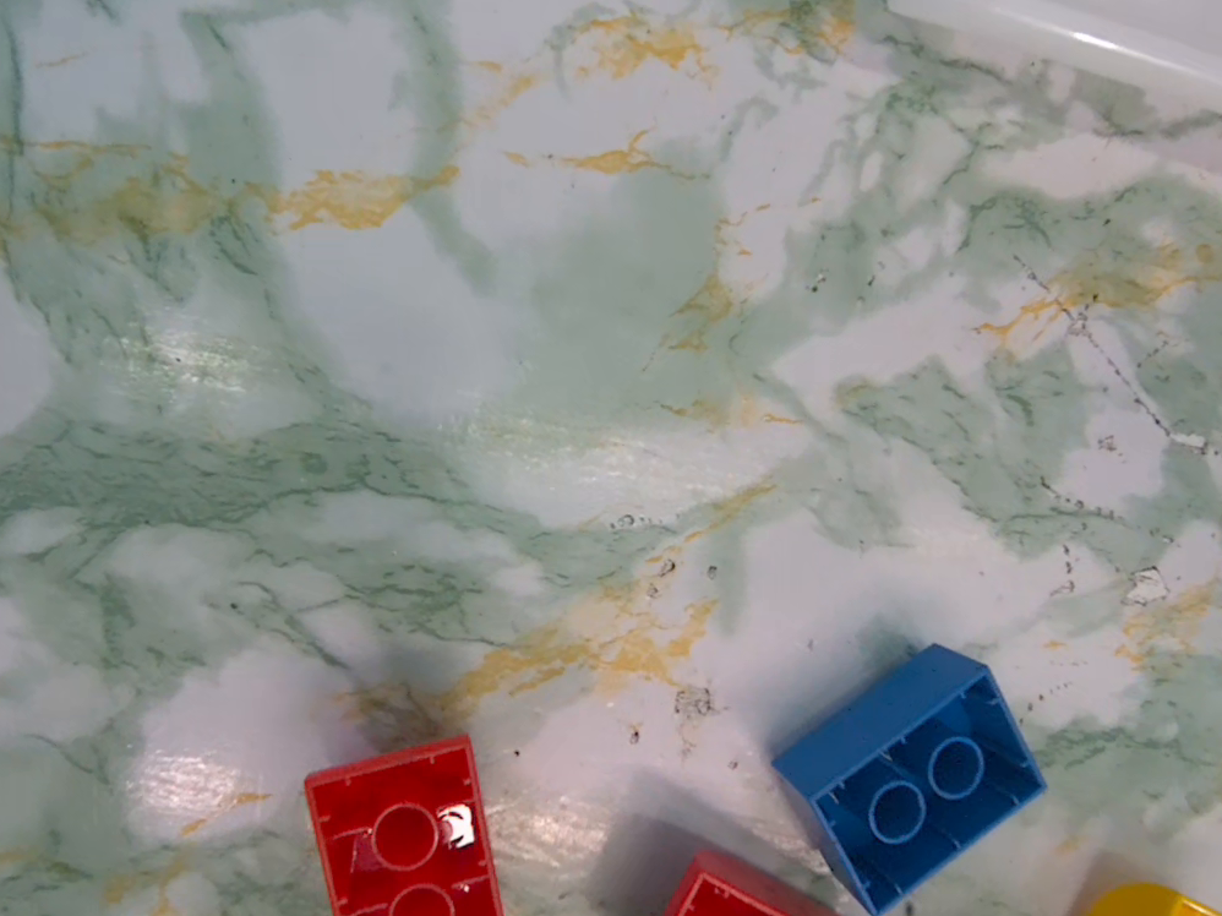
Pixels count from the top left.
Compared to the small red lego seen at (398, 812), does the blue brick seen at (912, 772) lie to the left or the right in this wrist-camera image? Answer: right
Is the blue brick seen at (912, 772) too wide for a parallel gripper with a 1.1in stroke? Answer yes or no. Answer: yes
